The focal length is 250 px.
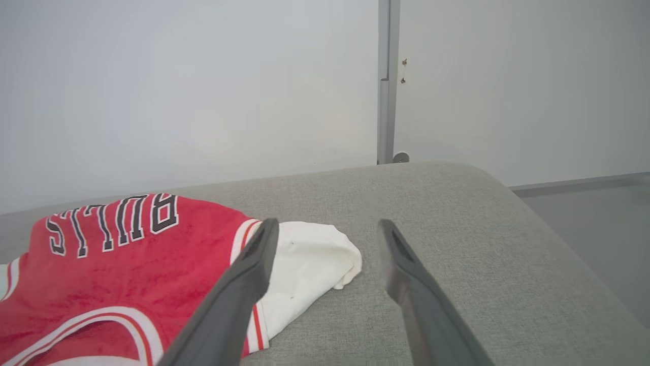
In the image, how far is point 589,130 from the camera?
0.630 metres

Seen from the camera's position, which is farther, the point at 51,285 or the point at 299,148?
the point at 299,148

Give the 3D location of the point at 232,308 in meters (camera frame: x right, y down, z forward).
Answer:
(-0.026, 0.036, 0.071)

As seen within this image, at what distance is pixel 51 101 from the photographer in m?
0.474

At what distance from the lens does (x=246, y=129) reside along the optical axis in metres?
0.542

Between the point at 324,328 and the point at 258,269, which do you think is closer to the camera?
the point at 258,269

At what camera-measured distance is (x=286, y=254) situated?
9.13 inches

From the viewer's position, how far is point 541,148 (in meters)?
0.652

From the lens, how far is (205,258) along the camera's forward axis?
0.234 metres

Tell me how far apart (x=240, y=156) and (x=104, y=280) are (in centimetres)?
37.8

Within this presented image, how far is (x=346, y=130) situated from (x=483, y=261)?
0.390 meters

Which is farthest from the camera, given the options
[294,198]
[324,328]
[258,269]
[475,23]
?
[475,23]

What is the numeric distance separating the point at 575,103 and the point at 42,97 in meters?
1.182

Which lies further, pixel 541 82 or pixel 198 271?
pixel 541 82

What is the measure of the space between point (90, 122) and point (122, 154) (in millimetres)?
87

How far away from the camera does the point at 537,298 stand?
212mm

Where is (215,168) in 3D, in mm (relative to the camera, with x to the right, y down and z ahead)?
(-255, -33, 591)

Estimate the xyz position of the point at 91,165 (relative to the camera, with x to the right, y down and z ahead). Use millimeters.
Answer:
(-538, -39, 566)

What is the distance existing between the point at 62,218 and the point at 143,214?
94mm

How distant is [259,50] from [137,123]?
302mm

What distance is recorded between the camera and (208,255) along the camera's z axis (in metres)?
0.235

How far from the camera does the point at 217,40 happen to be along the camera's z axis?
0.443 metres

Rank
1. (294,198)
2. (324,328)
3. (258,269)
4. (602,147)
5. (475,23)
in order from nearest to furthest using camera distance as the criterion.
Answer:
(258,269)
(324,328)
(294,198)
(475,23)
(602,147)
